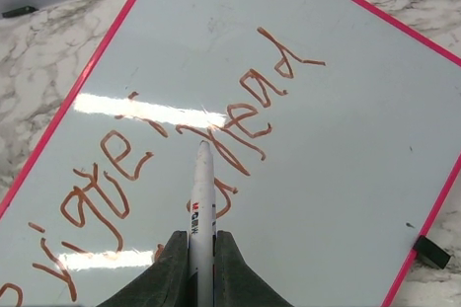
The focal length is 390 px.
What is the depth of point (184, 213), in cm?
29.8
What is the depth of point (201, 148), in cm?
17.8
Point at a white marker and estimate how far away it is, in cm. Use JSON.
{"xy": [202, 197], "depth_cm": 15.0}
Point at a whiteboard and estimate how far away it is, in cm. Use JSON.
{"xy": [341, 122], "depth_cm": 31.0}
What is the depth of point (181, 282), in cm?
9.3
